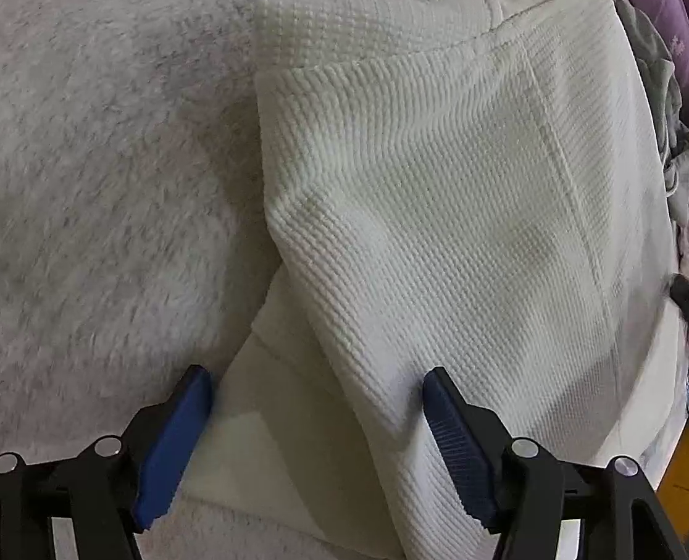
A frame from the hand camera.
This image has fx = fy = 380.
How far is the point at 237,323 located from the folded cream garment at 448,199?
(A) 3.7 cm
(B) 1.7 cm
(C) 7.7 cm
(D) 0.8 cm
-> C
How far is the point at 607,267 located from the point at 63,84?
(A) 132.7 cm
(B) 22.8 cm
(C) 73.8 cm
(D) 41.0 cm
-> B
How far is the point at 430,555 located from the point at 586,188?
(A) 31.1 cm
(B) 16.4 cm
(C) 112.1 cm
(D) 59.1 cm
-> B
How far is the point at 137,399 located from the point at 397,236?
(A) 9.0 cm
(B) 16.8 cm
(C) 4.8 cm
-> A
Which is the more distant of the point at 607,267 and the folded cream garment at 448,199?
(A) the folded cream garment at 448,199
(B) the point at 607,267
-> B
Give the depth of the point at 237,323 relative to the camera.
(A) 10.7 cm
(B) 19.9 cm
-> A
